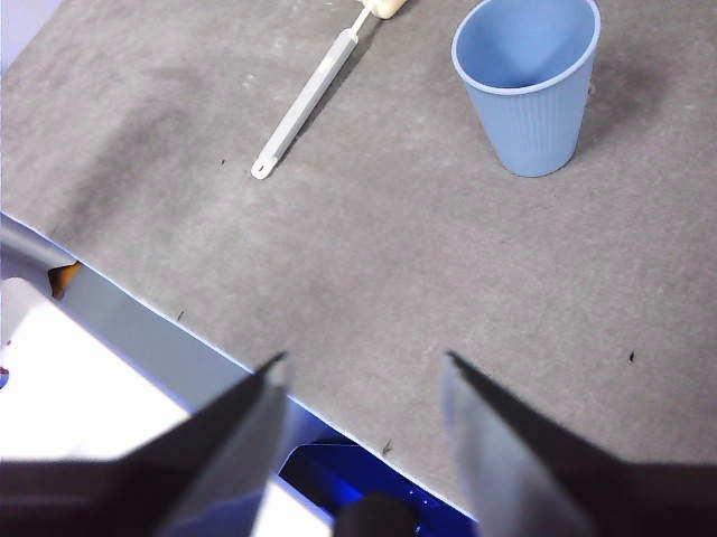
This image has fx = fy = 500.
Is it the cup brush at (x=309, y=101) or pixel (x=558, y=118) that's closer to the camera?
Of the cup brush at (x=309, y=101) and pixel (x=558, y=118), the one in front from the camera's view is pixel (x=558, y=118).
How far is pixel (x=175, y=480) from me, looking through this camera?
Pixel (x=175, y=480) sits 6.7 centimetres from the camera.
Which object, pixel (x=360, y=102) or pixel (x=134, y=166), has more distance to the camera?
Seen from the camera, of pixel (x=360, y=102) and pixel (x=134, y=166) the further one is pixel (x=134, y=166).
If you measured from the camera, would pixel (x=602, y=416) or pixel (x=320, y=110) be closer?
Looking at pixel (x=602, y=416) and pixel (x=320, y=110), what sits nearer the lens is pixel (x=602, y=416).
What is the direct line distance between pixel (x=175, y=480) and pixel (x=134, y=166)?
The straight-line distance between pixel (x=175, y=480) and pixel (x=134, y=166) is 54.3 centimetres.
